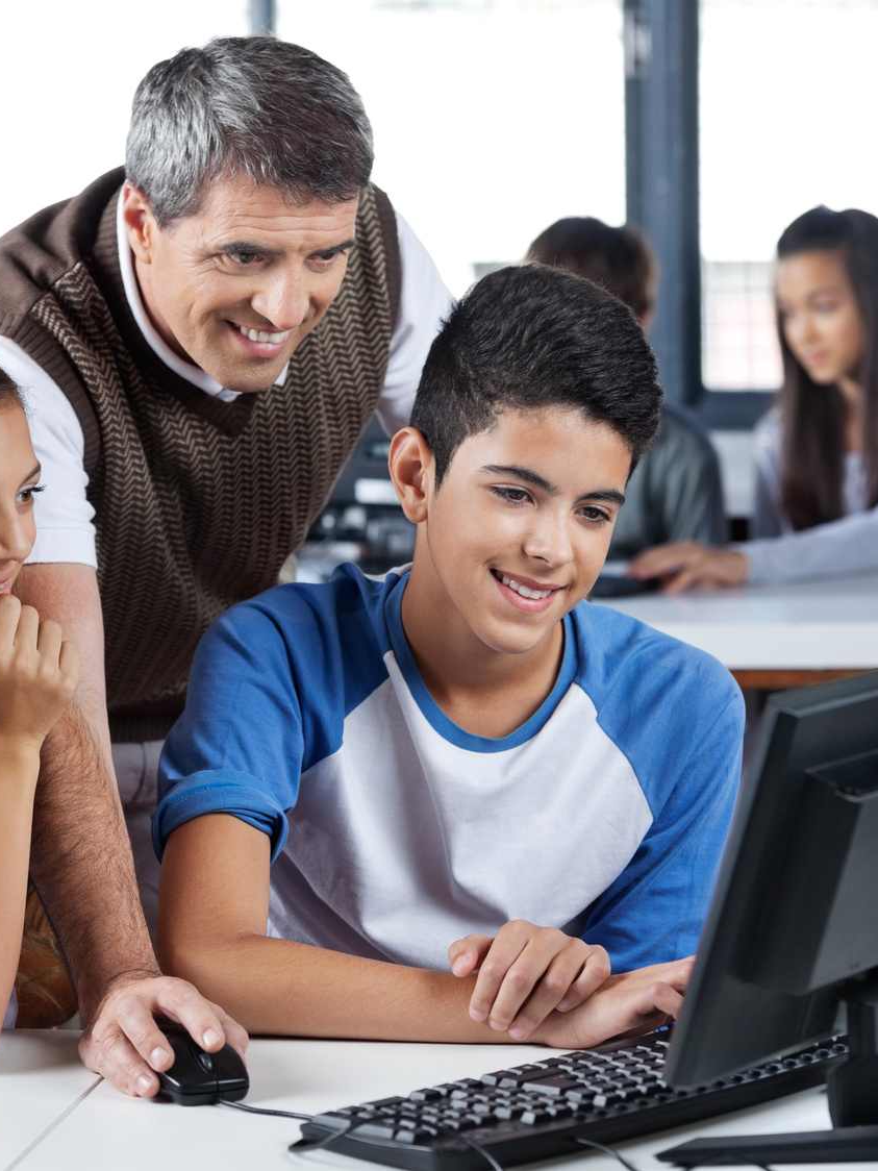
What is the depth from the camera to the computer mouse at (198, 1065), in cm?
229.7
